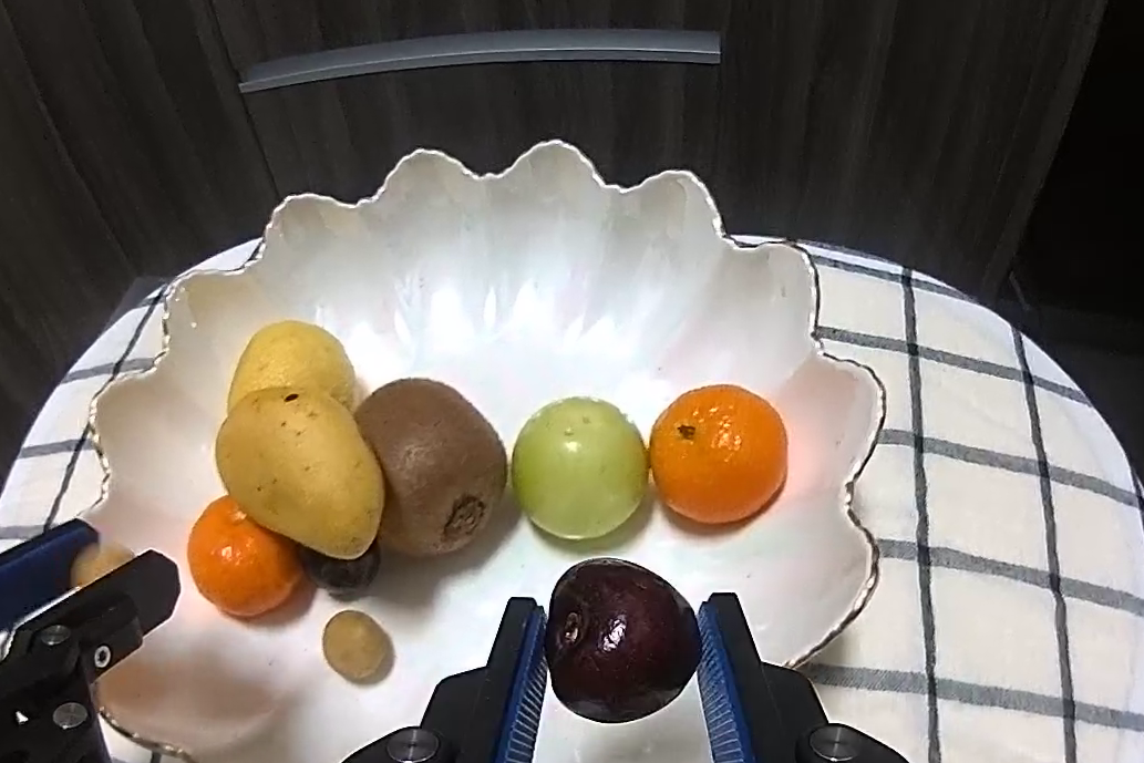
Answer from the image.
<question>If I push the checked cloth near (996, 473) from its left side, will it move away from the centre or toward the centre of the photo?
1: away from the centre
2: toward the centre</question>
<answer>1: away from the centre</answer>
<question>With focus locked on the dark purple fruit near (624, 653), does the mango sit behind the focus or in front of the focus?
1: in front of the focus
2: behind the focus</question>
<answer>2: behind the focus</answer>
<question>If you packed items into a bag while scanning the picture left to right, would the green fruit near (578, 467) go in after the mango?
1: yes
2: no</question>
<answer>1: yes</answer>
<question>After a 90-degree clockwise rotation of the image, is the mango positioned below or above the dark purple fruit near (624, 653)?
1: below
2: above</question>
<answer>2: above</answer>
